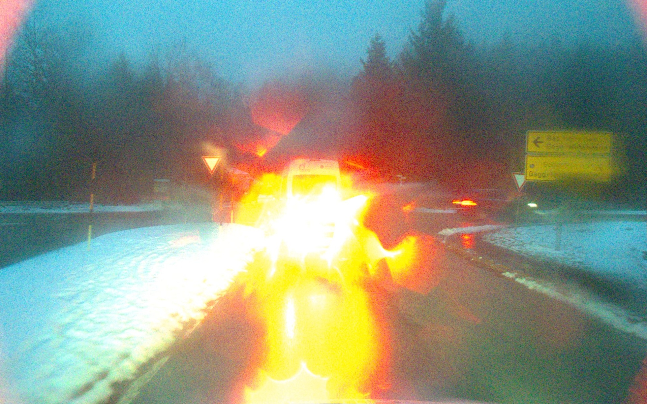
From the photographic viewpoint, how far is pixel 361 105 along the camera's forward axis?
6095 centimetres

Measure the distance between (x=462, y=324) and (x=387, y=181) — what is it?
178 ft

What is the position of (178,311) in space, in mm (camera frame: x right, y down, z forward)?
(-1816, 1299, 6581)

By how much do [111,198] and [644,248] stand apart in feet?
127

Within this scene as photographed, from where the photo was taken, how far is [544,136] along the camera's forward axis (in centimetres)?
1488

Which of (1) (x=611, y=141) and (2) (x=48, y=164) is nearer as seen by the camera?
(1) (x=611, y=141)

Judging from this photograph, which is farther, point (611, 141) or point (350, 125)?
point (350, 125)

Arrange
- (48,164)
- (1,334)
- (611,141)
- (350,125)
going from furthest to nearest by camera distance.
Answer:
(350,125) > (48,164) > (611,141) > (1,334)

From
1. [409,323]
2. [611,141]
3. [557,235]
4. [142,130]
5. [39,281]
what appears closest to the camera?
[409,323]

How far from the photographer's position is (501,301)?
8221 millimetres

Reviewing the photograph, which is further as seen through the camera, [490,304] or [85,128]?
[85,128]

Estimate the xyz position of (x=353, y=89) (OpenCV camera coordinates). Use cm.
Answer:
(276, -1144, 5976)

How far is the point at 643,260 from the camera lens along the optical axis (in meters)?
15.9

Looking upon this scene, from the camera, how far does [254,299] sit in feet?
26.6

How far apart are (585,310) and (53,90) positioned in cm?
4053

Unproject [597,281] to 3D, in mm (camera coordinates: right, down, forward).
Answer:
(5209, 1542, 10550)

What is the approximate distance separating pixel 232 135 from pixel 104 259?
13362 mm

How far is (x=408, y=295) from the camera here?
8.60 meters

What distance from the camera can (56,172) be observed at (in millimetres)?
39855

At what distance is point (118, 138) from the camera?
46.4 metres

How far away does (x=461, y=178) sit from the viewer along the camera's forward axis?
57403 millimetres

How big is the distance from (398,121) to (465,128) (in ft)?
23.7

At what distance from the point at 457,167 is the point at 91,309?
170 ft
